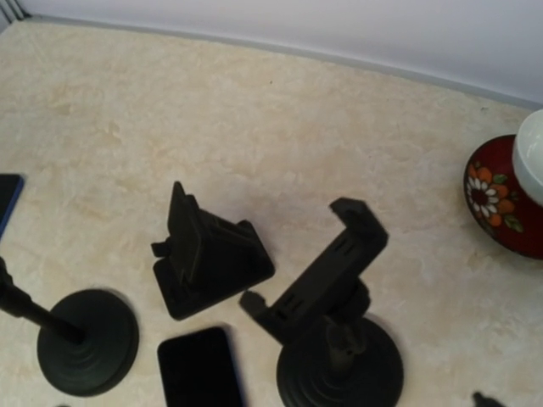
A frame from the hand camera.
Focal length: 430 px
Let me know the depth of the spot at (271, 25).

around 61.5 centimetres

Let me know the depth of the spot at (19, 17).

around 83.1 centimetres

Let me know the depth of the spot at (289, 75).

around 58.3 centimetres

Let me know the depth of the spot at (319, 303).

around 18.6 centimetres

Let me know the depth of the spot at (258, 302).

around 19.1 centimetres

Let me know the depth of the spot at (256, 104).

around 56.1 centimetres

